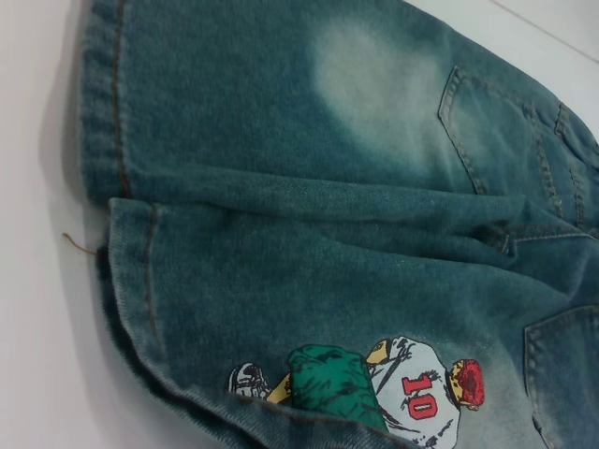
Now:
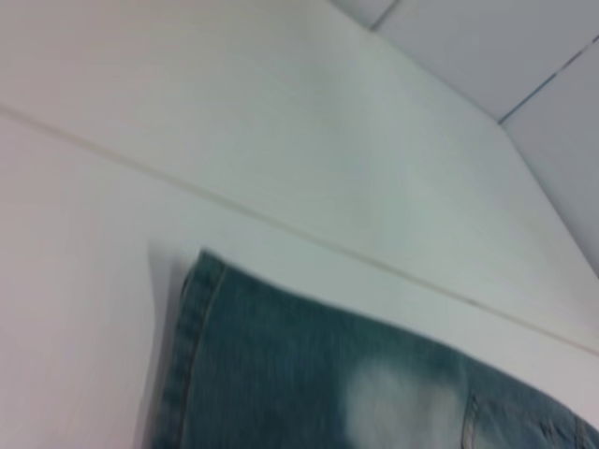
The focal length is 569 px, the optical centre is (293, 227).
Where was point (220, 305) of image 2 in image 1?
out of view
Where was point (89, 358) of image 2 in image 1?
out of view
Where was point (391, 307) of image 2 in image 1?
out of view
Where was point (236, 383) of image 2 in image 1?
[184, 11]
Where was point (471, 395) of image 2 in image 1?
[453, 69]
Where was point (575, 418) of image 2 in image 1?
[559, 105]
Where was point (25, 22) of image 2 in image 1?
out of view
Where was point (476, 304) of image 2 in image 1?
out of view
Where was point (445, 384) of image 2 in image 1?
[426, 55]
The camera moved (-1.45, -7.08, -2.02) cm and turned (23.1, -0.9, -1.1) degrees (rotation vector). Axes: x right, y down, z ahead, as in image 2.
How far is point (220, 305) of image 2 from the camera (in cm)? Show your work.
In image 1: out of view, so can't triangulate
Depth by eye ~ 32.4 cm
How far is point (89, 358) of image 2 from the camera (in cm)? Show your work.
In image 1: out of view, so can't triangulate
Depth by eye ~ 25.9 cm
